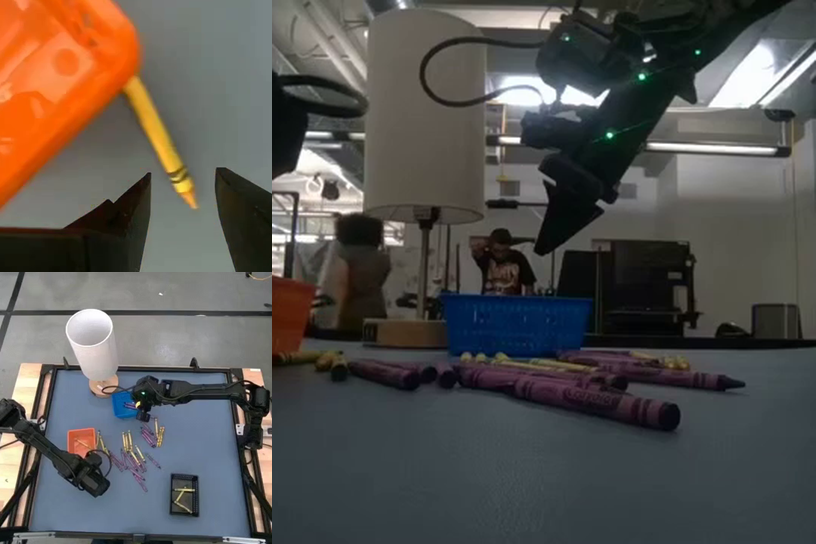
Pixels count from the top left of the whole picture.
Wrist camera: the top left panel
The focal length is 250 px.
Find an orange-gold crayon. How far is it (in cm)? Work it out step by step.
Pixel: (156, 137)
Edge pixels: (129, 79), (197, 208)
Apparent size = √((197 − 129)² + (208 − 79)²) = 146 px
Real size ≈ 7.4 cm
Distance = focal length × real size / apparent size = 250 × 7.4 / 146 = 12.7 cm
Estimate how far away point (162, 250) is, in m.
0.136
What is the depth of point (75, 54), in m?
0.109
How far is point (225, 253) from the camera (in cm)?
13.8
